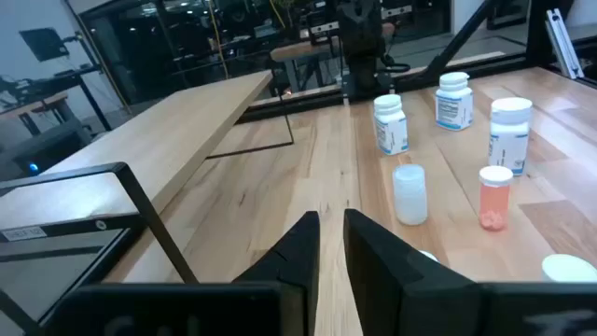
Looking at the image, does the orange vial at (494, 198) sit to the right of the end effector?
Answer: Yes
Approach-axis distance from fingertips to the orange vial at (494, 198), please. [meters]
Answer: 0.158 m
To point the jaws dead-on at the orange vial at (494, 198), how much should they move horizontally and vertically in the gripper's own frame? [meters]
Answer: Right 0.170 m, down 0.064 m
